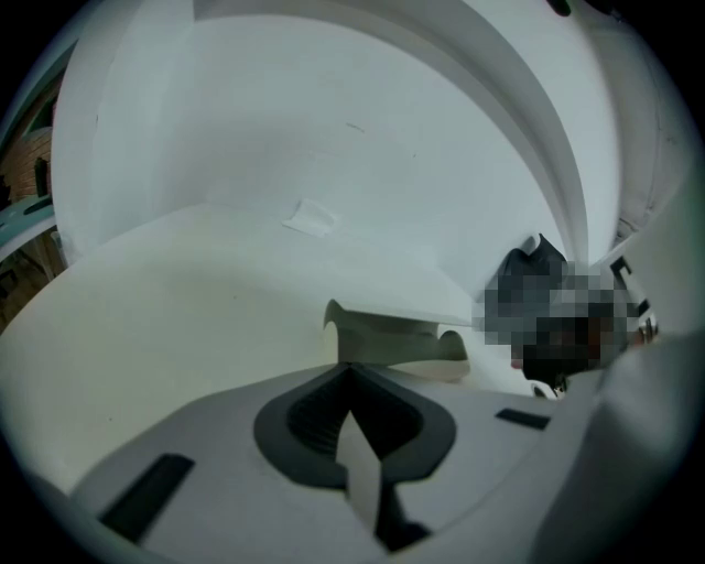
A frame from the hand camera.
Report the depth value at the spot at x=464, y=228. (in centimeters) It's 52.7 centimeters away.
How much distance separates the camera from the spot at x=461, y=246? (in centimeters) 56.8 centimeters.
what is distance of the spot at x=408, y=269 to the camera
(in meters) Looks like 0.429 meters.
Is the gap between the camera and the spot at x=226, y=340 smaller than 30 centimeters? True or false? true
